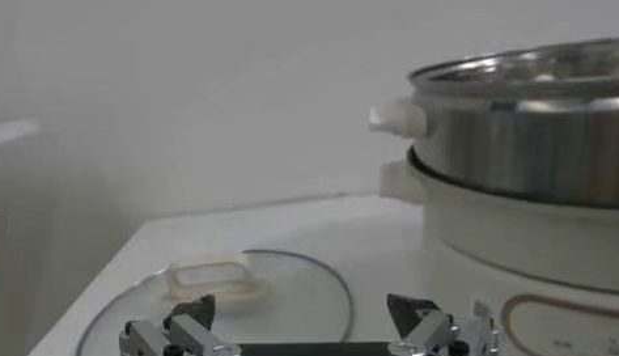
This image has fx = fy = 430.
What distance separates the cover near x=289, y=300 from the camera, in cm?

46.4cm

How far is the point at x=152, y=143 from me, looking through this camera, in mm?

725mm

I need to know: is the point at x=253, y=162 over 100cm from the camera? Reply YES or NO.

NO

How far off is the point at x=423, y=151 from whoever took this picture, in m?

0.364m

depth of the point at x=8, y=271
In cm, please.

78.8cm

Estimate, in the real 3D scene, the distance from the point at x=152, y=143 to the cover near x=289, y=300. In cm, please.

40.9cm

